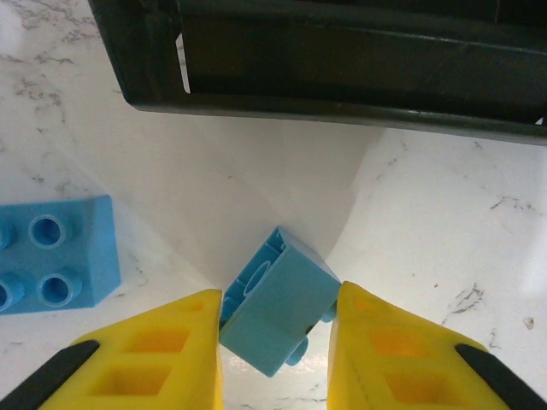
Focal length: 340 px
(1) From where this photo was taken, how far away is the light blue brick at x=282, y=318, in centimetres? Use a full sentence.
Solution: The range from the camera to the light blue brick at x=282, y=318 is 9 cm.
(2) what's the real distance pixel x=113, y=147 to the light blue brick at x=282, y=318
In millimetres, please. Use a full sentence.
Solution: Taking depth into account, pixel x=113, y=147 and the light blue brick at x=282, y=318 are 77 mm apart.
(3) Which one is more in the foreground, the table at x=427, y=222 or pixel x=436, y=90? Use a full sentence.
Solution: When the table at x=427, y=222 and pixel x=436, y=90 are compared by distance to the camera, the closer is pixel x=436, y=90.
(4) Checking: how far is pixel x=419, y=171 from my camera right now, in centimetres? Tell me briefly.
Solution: Measured from the camera, pixel x=419, y=171 is 12 cm away.
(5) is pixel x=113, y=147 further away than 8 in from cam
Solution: No
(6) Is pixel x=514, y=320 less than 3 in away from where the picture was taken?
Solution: No
